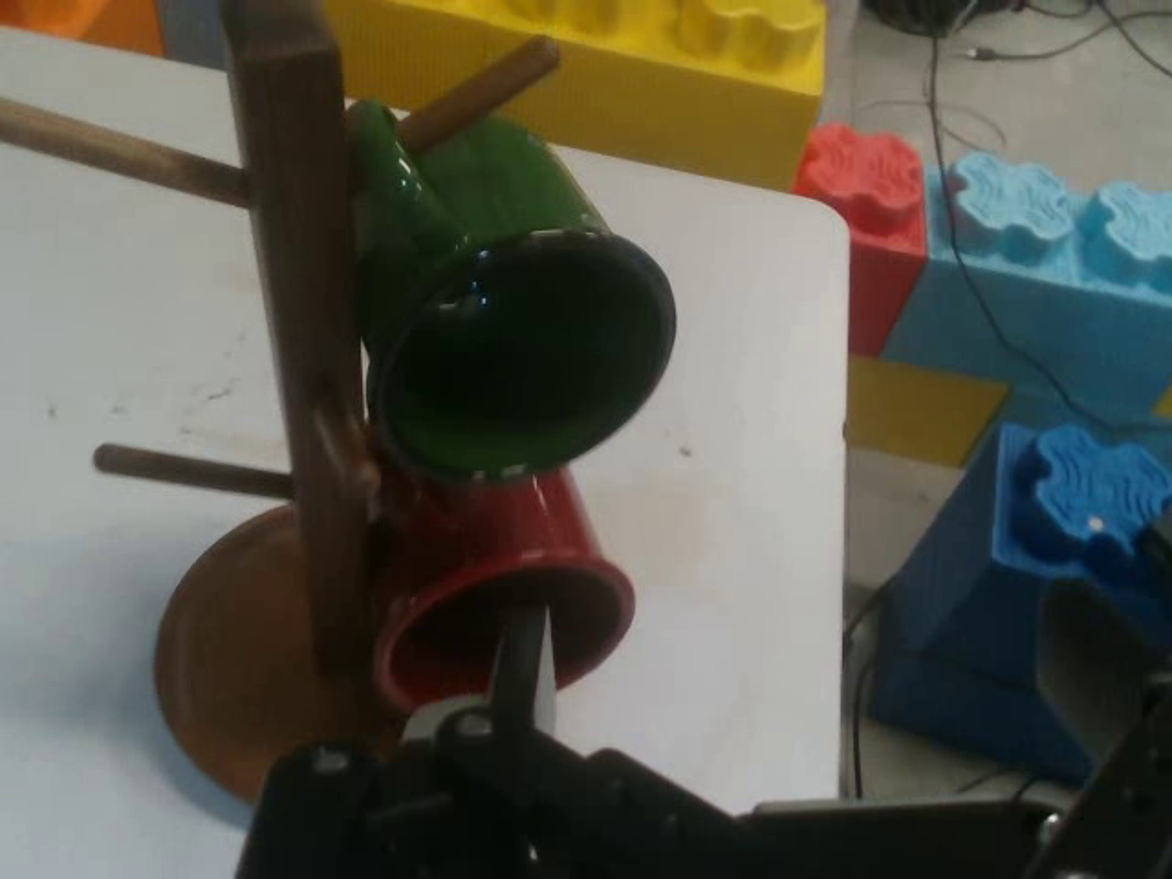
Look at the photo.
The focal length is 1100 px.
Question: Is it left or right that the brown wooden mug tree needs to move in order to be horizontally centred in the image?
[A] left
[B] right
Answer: B

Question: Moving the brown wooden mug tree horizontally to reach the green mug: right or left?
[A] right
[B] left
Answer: A

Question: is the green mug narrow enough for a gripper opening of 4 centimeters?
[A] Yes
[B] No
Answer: B

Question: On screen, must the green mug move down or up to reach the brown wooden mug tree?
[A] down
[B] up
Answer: A

